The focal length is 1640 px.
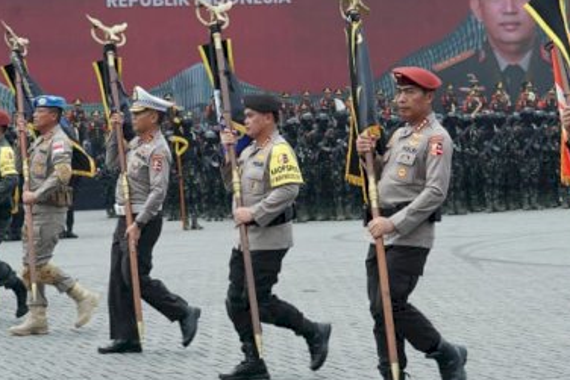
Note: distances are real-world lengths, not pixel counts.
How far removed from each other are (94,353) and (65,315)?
2641 millimetres

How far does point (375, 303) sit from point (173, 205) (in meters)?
21.0

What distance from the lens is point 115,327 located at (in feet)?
36.0

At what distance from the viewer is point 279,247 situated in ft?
31.5

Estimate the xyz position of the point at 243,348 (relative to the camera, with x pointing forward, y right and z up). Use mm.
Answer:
(9431, -240, -915)

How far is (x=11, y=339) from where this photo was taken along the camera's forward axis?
11.9 metres

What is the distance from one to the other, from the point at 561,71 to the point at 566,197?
23.1 metres

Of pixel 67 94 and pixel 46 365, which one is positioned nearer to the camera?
pixel 46 365

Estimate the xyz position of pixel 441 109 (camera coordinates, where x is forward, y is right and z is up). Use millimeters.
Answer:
(37354, 3571, 1829)

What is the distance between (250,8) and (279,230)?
103ft

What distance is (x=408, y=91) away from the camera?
8.36 m

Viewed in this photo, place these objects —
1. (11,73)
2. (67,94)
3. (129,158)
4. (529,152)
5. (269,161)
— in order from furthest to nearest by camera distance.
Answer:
(67,94) > (529,152) > (11,73) > (129,158) > (269,161)

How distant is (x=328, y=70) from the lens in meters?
40.5

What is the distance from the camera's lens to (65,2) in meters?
39.2

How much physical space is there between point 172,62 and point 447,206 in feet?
41.5

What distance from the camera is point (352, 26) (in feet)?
29.5

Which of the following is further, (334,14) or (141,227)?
(334,14)

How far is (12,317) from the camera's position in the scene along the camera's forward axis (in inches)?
532

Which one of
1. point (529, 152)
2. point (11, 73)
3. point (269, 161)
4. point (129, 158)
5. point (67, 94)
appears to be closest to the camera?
point (269, 161)

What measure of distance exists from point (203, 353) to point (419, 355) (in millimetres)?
1490

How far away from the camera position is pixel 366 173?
336 inches

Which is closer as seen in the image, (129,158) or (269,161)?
(269,161)

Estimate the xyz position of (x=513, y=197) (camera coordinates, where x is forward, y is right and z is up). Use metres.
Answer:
(29.27, 4.06, -0.13)
